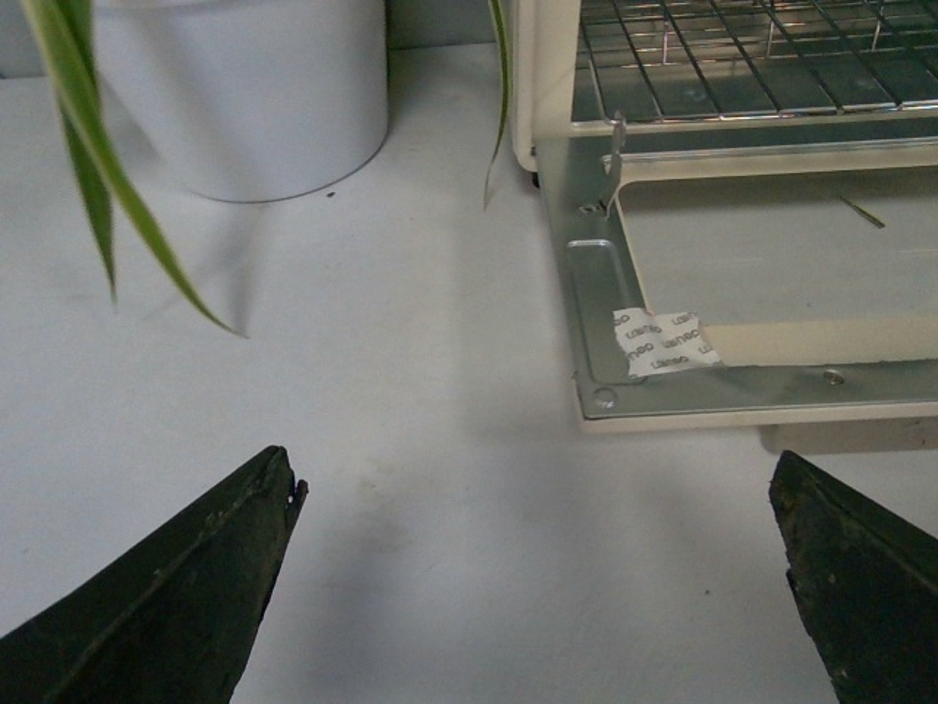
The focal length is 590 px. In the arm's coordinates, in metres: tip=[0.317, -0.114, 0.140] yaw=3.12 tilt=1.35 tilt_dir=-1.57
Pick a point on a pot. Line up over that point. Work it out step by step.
Pot: pixel (248, 88)
Where the gripper would land: (517, 686)
Gap right in the picture ≈ -0.114 m
Gap up in the picture ≈ 0.227 m
Picture right, in the arm's axes = (cos(yaw), sin(yaw)) = (cos(3.12), sin(3.12)) = (-1.000, 0.022)
Picture up, in the arm's axes = (-sin(yaw), cos(yaw)) = (-0.022, -1.000)
Move = gap right × picture right + gap up × picture up = -0.114 × (-1.000, 0.022) + 0.227 × (-0.022, -1.000) = (0.109, -0.230) m
New position = tip + move = (0.317, -0.114) + (0.109, -0.230) = (0.426, -0.344) m
Length of the move = √(0.109² + (-0.230)²) = 0.255 m
Lined up already (within 0.02 m)? 0.255 ≥ 0.02, so no
